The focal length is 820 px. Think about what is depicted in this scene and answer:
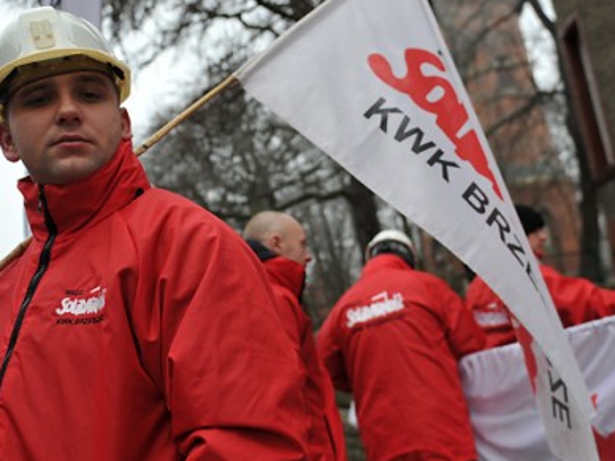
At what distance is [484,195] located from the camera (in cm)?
273

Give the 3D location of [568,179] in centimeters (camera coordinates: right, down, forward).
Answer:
(1183, -230, 3699)

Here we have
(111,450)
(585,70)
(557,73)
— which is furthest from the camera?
(557,73)

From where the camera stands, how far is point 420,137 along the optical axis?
2.73 m

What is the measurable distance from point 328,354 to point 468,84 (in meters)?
25.0

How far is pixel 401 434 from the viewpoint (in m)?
4.44

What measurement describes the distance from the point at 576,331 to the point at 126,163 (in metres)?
2.86

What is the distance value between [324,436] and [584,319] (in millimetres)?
2219

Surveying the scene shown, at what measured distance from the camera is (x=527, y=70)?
26.2m

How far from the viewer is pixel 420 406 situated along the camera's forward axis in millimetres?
4436

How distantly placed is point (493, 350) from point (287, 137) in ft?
53.2

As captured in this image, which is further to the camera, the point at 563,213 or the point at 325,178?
the point at 563,213

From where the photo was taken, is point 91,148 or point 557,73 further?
point 557,73

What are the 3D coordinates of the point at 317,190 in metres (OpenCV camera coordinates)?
(0.26, -0.99, 20.69)

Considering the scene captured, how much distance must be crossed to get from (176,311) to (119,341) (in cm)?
15

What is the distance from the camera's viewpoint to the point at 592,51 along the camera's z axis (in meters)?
11.9

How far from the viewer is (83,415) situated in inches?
66.9

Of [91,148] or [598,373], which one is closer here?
[91,148]

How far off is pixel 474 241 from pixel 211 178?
56.1 feet

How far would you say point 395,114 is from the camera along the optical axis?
2.75m

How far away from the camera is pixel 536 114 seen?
28983 mm

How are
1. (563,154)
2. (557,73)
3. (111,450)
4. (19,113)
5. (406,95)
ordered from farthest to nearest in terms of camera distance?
(563,154)
(557,73)
(406,95)
(19,113)
(111,450)

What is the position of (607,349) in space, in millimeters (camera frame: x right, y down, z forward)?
(1478, 585, 3988)
